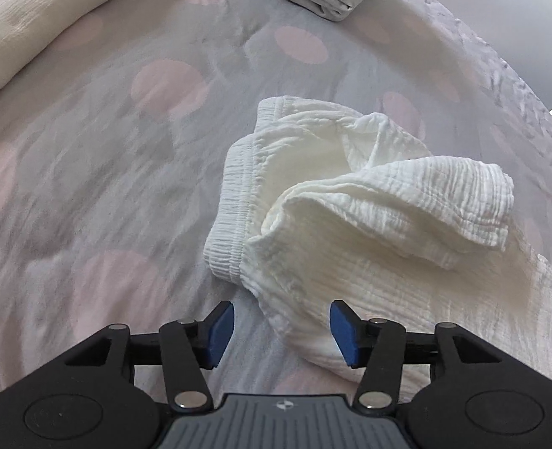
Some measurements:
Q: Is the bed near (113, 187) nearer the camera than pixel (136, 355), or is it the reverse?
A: pixel (136, 355)
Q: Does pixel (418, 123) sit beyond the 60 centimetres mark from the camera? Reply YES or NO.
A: NO
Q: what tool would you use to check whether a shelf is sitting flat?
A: a spirit level
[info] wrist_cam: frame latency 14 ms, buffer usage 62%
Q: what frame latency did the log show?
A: 14 ms
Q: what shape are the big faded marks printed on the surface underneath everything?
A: round dots
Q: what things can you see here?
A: crumpled white clothing, a spotted sheet, a black gripper, bits of other fabric
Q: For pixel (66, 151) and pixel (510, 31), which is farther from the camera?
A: pixel (510, 31)
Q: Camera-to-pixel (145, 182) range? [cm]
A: 21.4 centimetres
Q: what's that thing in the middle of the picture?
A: it's a crumpled white piece of clothing with a ribbed edge.
